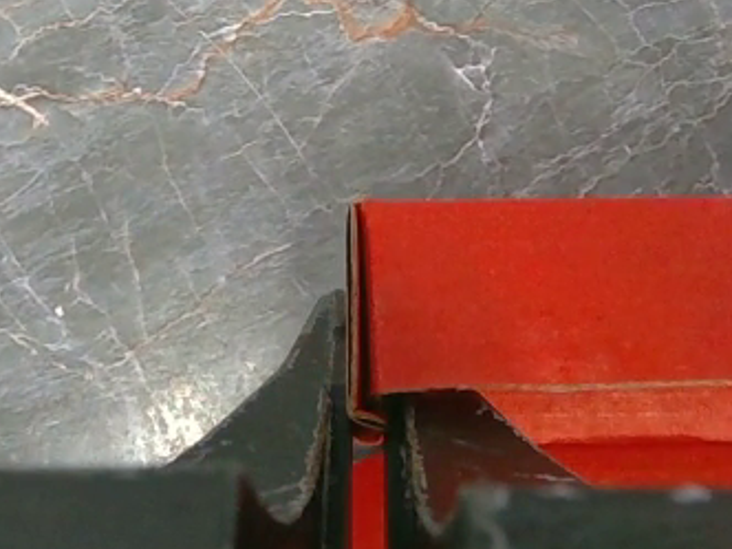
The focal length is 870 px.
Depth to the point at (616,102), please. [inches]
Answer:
About 7 inches.
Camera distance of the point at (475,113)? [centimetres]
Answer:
Its depth is about 18 centimetres.
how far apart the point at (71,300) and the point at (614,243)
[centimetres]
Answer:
Best guess: 12 centimetres.
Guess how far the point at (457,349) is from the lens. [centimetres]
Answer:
The depth is 9 centimetres.
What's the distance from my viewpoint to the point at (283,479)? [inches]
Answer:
Approximately 3 inches.
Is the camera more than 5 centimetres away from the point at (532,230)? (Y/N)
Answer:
Y
